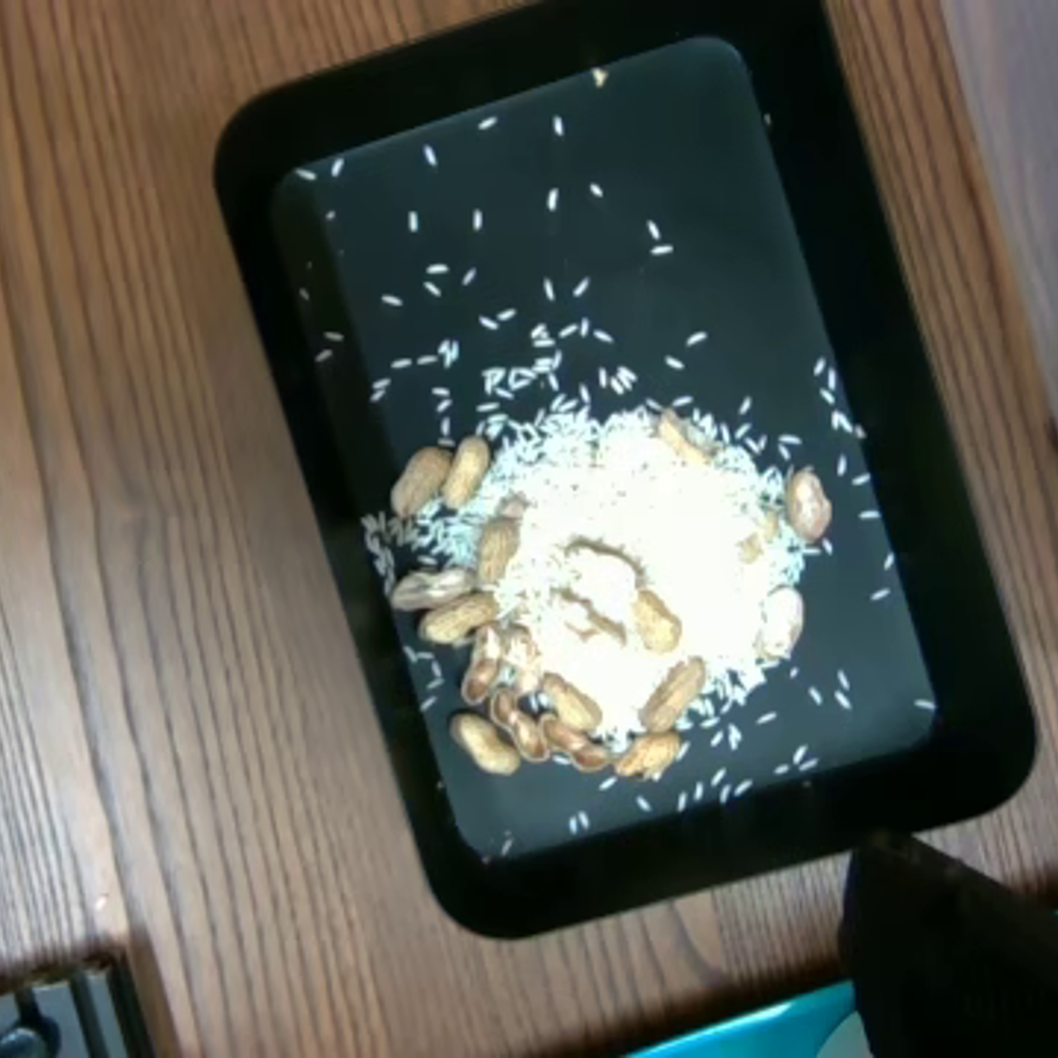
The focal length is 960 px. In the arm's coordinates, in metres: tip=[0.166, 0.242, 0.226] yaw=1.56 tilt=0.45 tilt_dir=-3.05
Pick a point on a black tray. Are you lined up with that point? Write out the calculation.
Black tray: at (774, 224)
Where the gripper would land: (424, 623)
Gap right in the picture ≈ 0.115 m
Gap up in the picture ≈ 0.133 m
Picture right, in the arm's axes = (cos(yaw), sin(yaw)) = (cos(1.56), sin(1.56)) = (0.011, 1.000)
Picture up, in the arm's axes = (-sin(yaw), cos(yaw)) = (-1.000, 0.011)
Move = gap right × picture right + gap up × picture up = 0.115 × (0.011, 1.000) + 0.133 × (-1.000, 0.011) = (-0.132, 0.116) m
Target = tip + move = (0.166, 0.242) + (-0.132, 0.116) = (0.034, 0.358) m
Distance to move = √((-0.132)² + 0.116²) = 0.176 m
Lined up (within 0.02 m)? 0.176 ≥ 0.02, so no
